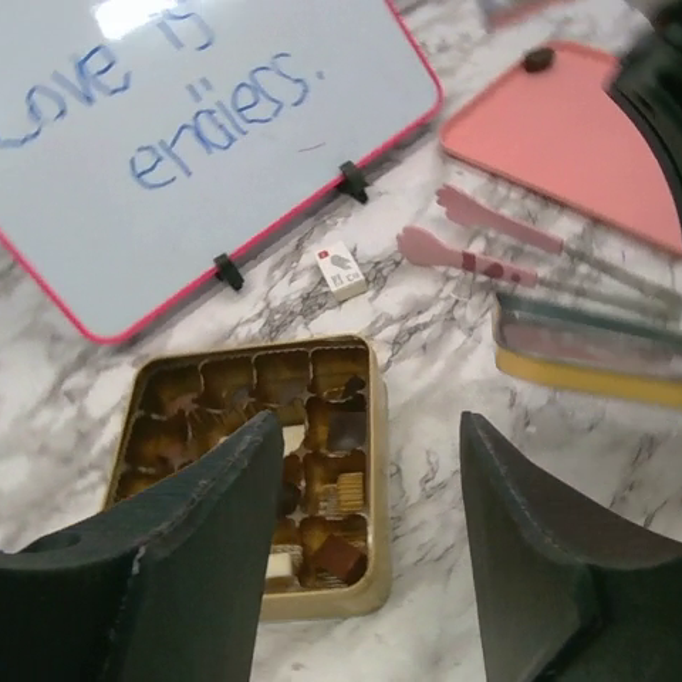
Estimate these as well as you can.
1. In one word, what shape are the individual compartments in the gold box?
Square
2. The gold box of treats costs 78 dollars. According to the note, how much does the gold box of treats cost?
The gold box of treats costs 78 dollars.
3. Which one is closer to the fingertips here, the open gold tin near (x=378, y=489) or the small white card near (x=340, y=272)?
It's the open gold tin.
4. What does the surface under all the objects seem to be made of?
Marble, or a marble-look material
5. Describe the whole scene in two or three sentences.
Two dark gripper fingers reach over a white and grey marble-patterned surface, with a gold compartmented box holding a few small chocolate-like pieces below. A pink-edged whiteboard with blue handwriting lies at the upper left. On the right are a pink tray, pink-tipped tongs and an open container with a yellow side.
